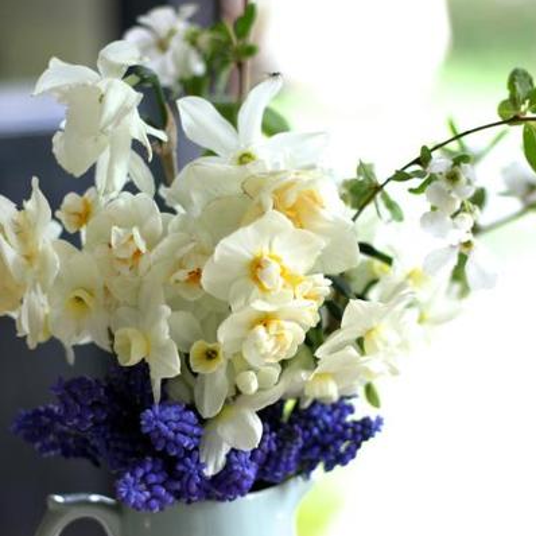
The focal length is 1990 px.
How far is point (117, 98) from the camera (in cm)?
106.7
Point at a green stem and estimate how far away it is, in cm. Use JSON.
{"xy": [458, 138], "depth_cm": 108.2}
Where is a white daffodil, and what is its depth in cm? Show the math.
Pixel: (100, 119)
Endpoints: (86, 68), (119, 190)
Apparent size = √((119 − 86)² + (190 − 68)²) = 126 px
Actual size ≈ 6.9 cm
Distance = focal length × actual size ÷ apparent size = 1990 × 6.9 ÷ 126 = 109.0 cm
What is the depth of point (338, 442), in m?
1.17
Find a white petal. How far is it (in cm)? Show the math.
Pixel: (256, 111)
Endpoints: (241, 147), (276, 74)
Apparent size = √((276 − 241)² + (147 − 74)²) = 81 px
Actual size ≈ 4.4 cm
Distance = focal length × actual size ÷ apparent size = 1990 × 4.4 ÷ 81 = 108.1 cm
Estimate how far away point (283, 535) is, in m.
1.18
